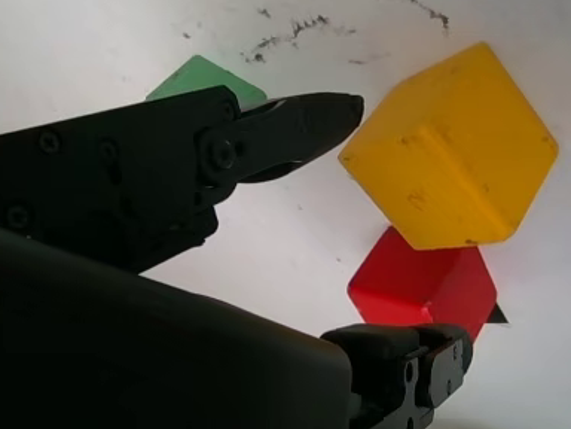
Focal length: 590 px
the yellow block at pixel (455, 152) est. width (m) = 0.062
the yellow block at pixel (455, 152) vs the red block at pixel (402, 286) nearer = yellow block
